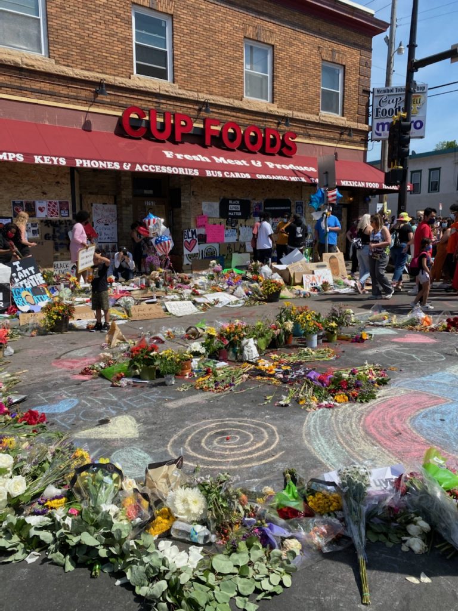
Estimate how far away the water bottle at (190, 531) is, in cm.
295.9
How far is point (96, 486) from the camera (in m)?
3.26
